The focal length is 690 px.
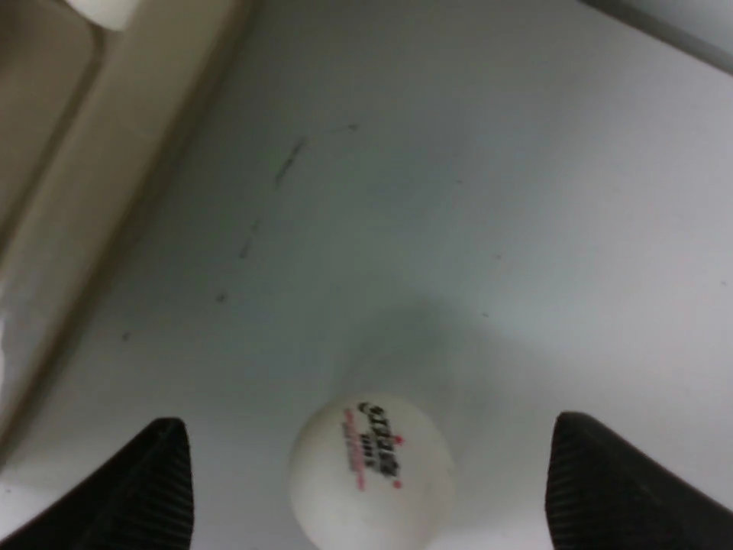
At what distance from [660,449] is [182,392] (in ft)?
0.421

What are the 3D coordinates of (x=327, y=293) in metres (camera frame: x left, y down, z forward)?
(0.011, 0.005, 0.189)

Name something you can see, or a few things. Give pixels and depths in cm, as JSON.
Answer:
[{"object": "ball", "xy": [372, 470], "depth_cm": 14.8}]

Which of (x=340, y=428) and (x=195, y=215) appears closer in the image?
(x=340, y=428)

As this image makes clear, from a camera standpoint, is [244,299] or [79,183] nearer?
[79,183]

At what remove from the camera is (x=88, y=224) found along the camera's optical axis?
0.100m

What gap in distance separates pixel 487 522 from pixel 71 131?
0.468 ft

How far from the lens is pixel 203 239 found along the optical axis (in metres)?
0.192

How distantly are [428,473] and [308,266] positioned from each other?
6.7cm

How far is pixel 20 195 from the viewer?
0.634ft

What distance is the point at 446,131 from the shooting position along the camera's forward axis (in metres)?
0.190

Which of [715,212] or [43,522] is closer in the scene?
[43,522]

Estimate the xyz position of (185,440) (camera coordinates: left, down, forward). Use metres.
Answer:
(0.030, 0.027, 0.113)

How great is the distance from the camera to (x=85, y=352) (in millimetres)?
192

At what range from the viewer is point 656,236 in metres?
0.185

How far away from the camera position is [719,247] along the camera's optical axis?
0.604 feet

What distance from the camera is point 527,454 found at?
18.5 cm

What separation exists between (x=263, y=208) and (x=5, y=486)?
0.107m
